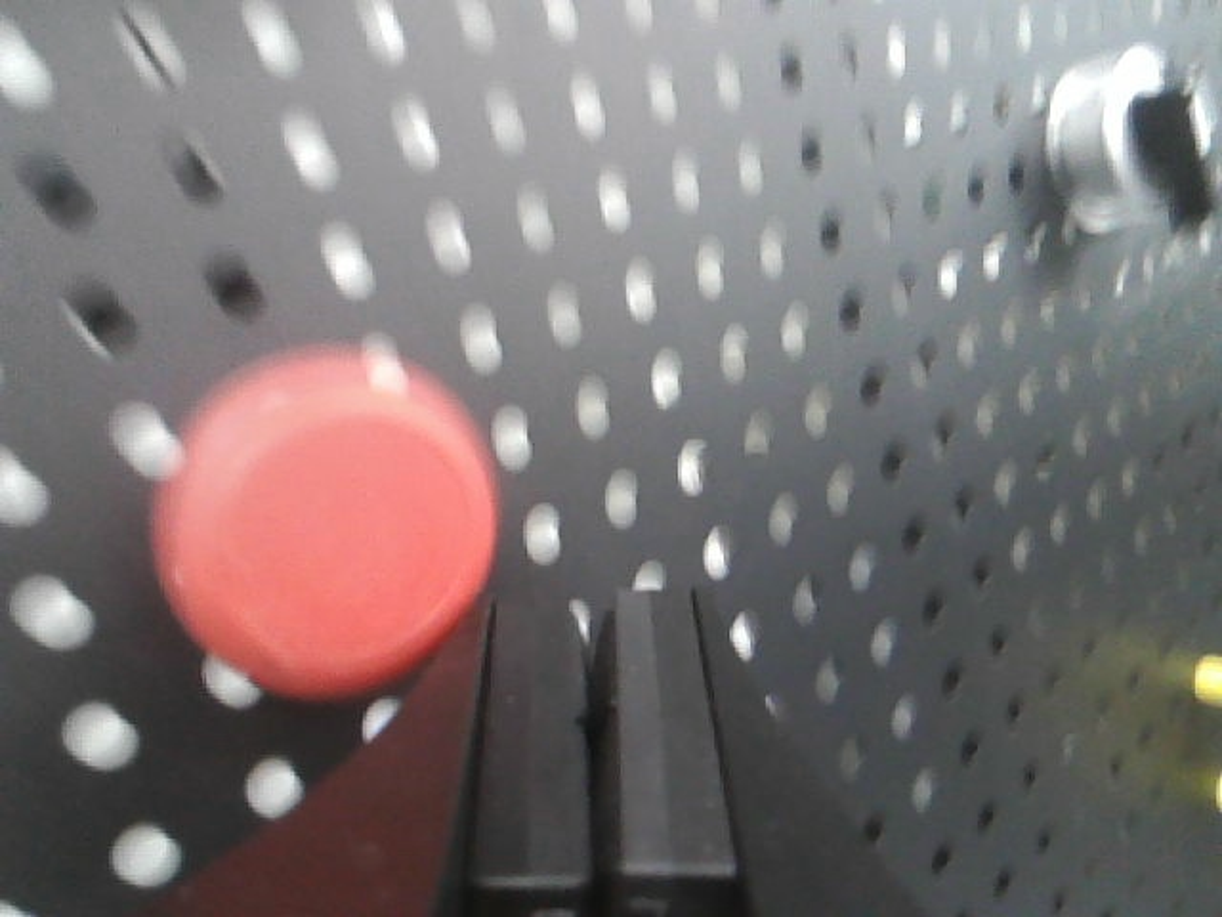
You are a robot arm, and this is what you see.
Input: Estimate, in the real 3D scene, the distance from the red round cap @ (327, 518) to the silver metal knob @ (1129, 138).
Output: 19.5 centimeters
